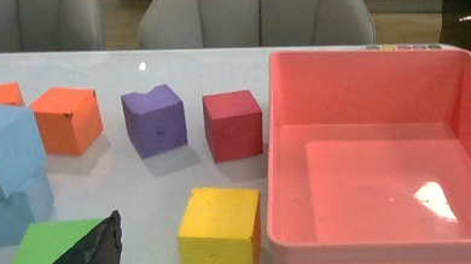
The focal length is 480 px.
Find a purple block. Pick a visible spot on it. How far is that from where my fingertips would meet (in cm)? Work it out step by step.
Where the fingertips would meet: pixel (299, 223), depth ≈ 10.0 cm
Purple block: pixel (155, 116), depth ≈ 56.1 cm
Ahead = object depth - fingertip depth = 56.1 - 10.0 = 46.1 cm
Right of the fingertips ≈ -13.2 cm
Down from the fingertips ≈ -2.2 cm
Straight-line distance = sqrt(ahead^2 + right^2 + down^2) = sqrt(46.1^2 + (-13.2)^2 + (-2.2)^2) = 48.0 cm
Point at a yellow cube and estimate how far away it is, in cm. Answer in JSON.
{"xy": [219, 235], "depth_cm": 37.5}
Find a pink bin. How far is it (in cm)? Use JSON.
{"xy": [410, 164], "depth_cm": 55.3}
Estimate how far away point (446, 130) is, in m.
0.611
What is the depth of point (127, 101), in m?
0.577
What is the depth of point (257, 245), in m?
0.412
